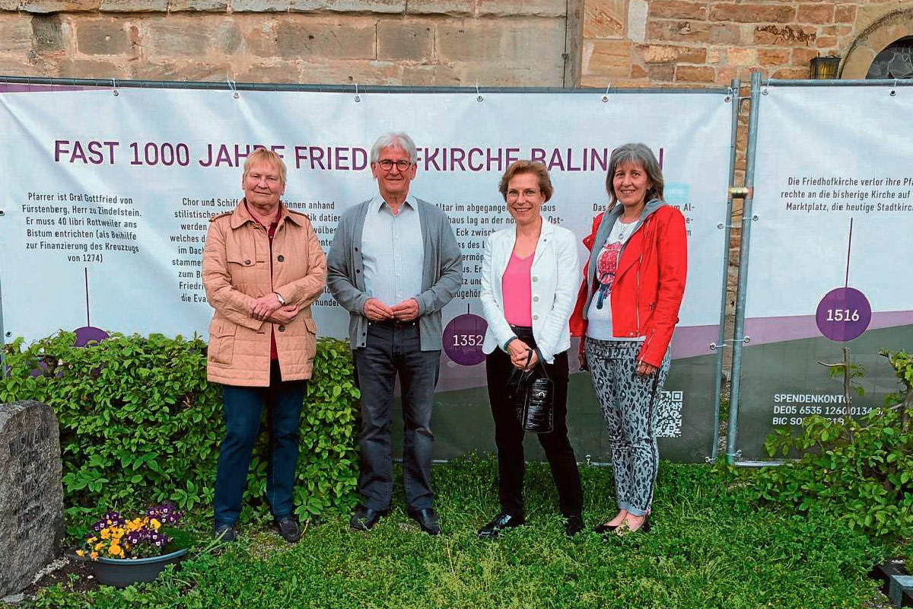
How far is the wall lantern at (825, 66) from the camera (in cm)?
613.3
